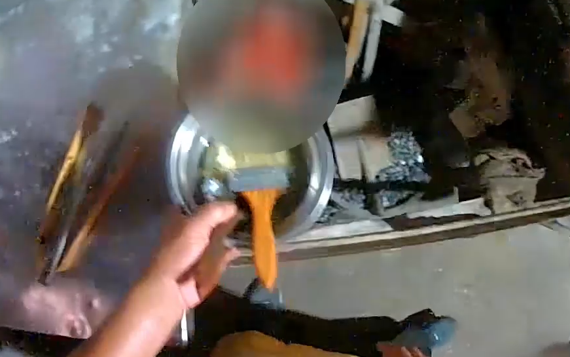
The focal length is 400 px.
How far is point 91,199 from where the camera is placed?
566mm

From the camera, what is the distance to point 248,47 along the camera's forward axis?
1007 mm

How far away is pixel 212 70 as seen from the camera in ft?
3.304

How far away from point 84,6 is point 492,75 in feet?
3.183

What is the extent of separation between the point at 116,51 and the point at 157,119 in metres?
0.150

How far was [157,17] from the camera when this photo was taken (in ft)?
2.019

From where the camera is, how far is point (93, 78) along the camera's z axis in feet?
2.001

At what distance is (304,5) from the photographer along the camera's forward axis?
99.6 centimetres

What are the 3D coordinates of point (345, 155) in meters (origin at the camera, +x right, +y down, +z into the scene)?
(0.177, -0.067, 1.160)

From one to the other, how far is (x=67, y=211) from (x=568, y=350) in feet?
5.239

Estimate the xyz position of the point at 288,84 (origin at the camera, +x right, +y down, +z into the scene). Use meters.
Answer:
(0.011, -0.253, 1.066)

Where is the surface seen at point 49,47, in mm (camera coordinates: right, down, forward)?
(-438, -242, 630)

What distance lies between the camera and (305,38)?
3.414 feet

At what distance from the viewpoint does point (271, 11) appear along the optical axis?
100.1 cm

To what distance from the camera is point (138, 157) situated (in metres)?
0.581
